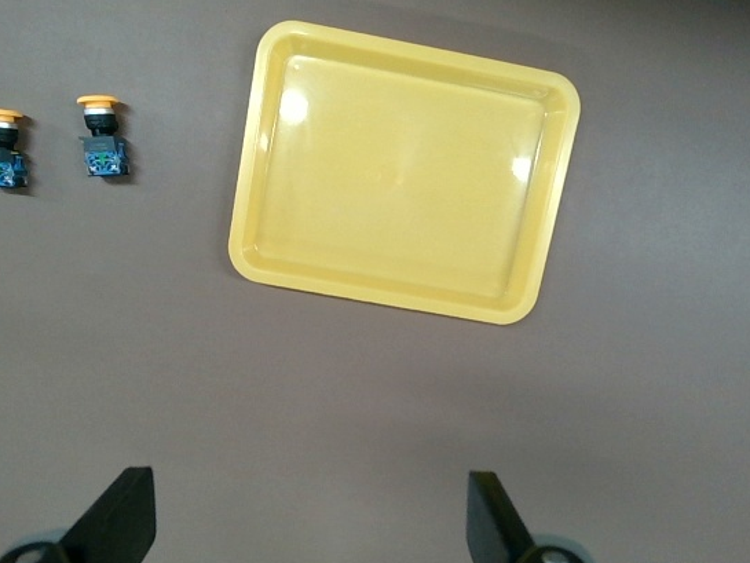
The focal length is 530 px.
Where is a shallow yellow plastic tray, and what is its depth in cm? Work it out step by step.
Location: (401, 175)
Edges: (244, 145), (557, 204)
Size in pixels = √((557 − 244)² + (204 − 145)²) = 319 px
Real size ≈ 33.4 cm
Depth = focal length × real size ÷ size in pixels = 530 × 33.4 ÷ 319 = 55.5 cm
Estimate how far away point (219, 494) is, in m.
0.62
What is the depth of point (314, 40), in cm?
53.4
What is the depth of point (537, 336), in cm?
60.3
